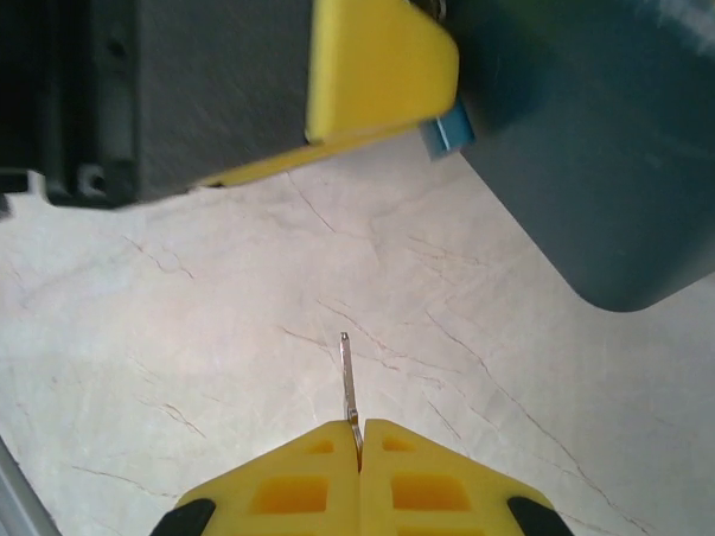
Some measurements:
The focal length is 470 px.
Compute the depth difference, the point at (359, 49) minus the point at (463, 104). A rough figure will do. -27 mm
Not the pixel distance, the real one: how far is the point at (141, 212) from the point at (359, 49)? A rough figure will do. 234 mm
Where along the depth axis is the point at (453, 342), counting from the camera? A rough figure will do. 171 mm
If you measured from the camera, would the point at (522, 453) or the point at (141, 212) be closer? the point at (522, 453)
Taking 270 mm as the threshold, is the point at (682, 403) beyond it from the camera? no
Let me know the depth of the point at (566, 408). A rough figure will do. 148 mm
